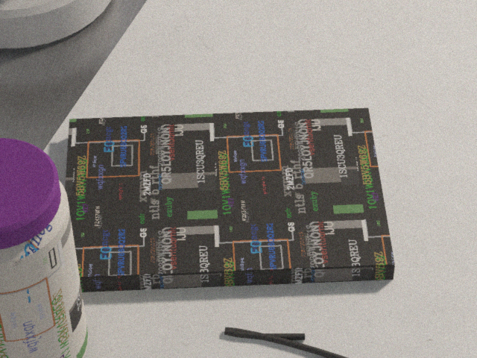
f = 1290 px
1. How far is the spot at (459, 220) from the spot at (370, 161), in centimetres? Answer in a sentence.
distance from the spot at (459, 220) to the spot at (370, 161) is roughly 6.6 centimeters
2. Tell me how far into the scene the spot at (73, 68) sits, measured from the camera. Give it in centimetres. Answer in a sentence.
The spot at (73, 68) lies at roughly 89.8 centimeters from the camera.
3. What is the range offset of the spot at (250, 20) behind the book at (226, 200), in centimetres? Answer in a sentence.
The spot at (250, 20) is more remote from the camera than the book at (226, 200) by 13.8 centimeters.
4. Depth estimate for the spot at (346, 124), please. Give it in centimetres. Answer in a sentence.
The estimated depth of the spot at (346, 124) from the camera is 83.6 centimeters.
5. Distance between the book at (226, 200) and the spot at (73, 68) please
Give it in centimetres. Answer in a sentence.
The distance from the book at (226, 200) to the spot at (73, 68) is 17.6 centimeters.
